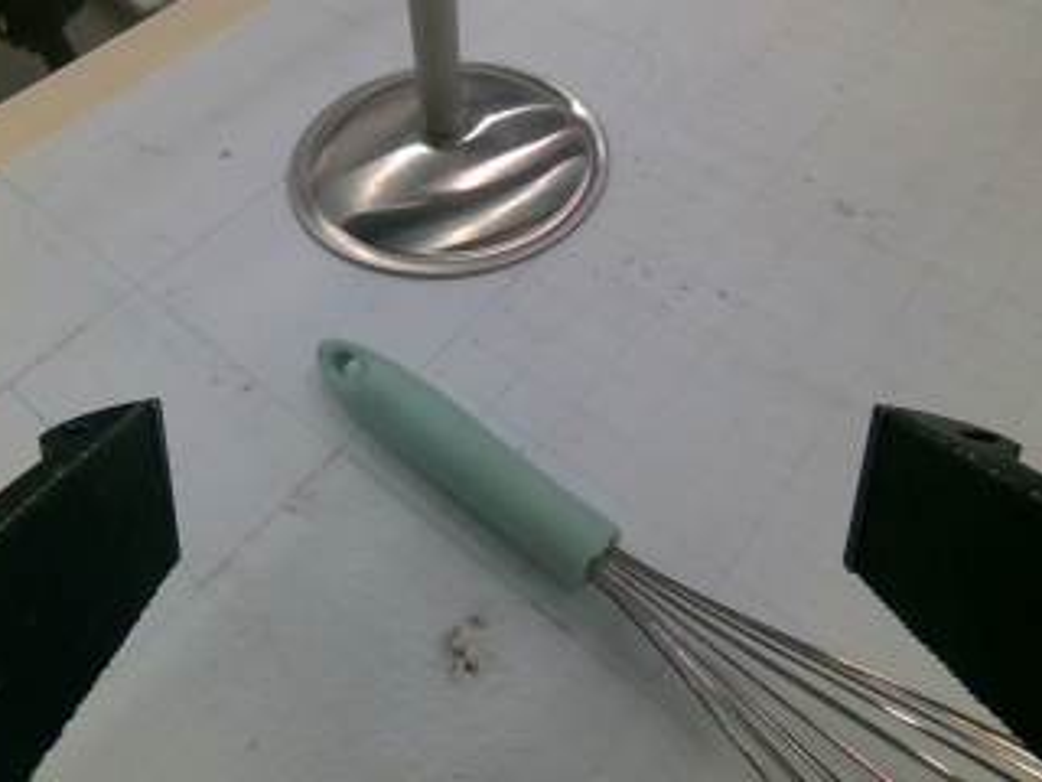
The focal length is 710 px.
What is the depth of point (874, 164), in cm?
30.8
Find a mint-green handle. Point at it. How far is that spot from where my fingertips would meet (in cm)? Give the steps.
Where the fingertips would meet: pixel (500, 437), depth ≈ 11.4 cm
Mint-green handle: pixel (408, 415), depth ≈ 23.3 cm
Ahead = object depth - fingertip depth = 23.3 - 11.4 = 11.9 cm
Right of the fingertips ≈ -2.0 cm
Down from the fingertips ≈ 0.1 cm
Total distance = sqrt(ahead^2 + right^2 + down^2) = sqrt(11.9^2 + (-2.0)^2 + 0.1^2) = 12.1 cm
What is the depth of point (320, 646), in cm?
21.4
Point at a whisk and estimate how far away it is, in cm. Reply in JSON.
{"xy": [822, 721], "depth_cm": 19.2}
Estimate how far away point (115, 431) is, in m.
0.08
